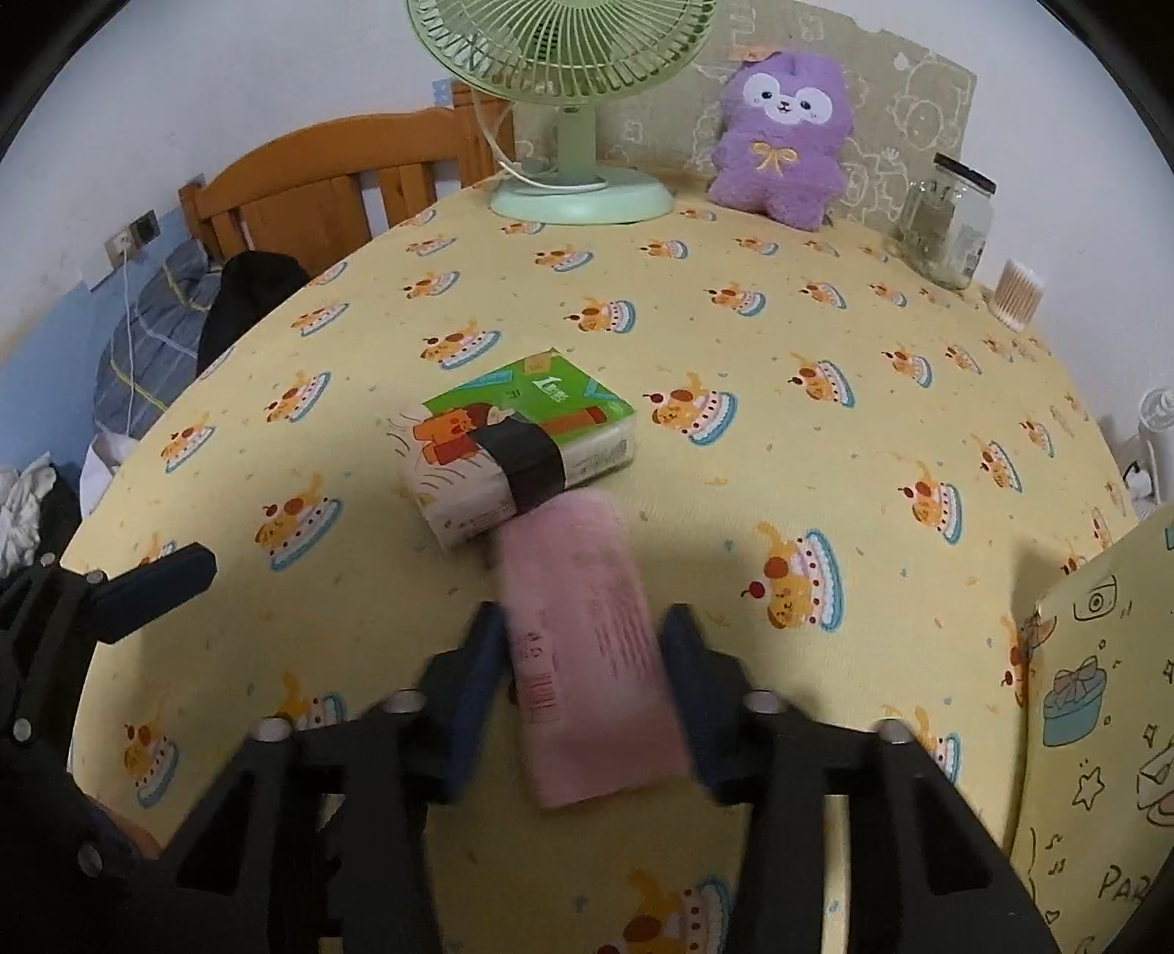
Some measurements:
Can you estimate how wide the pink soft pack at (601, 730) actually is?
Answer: 0.038 meters.
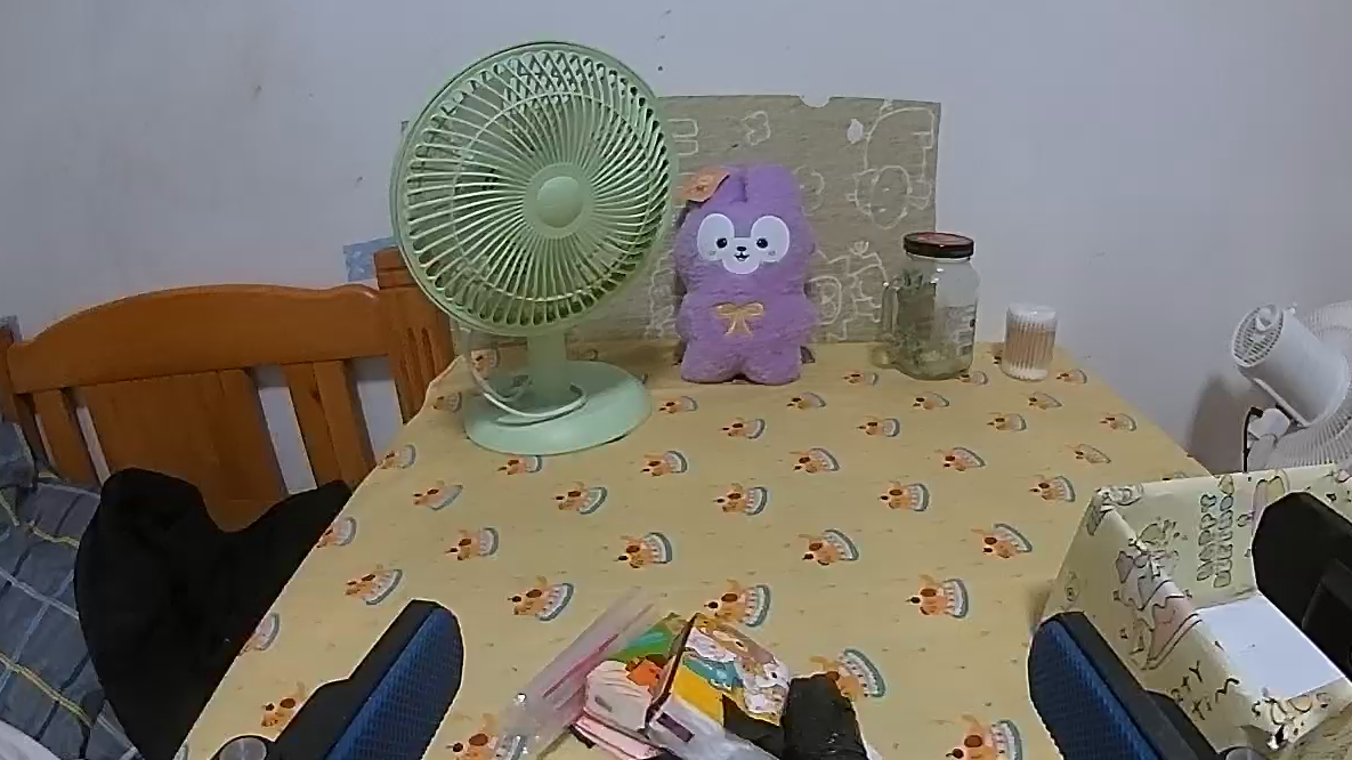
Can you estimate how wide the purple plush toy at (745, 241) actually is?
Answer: 0.124 meters.
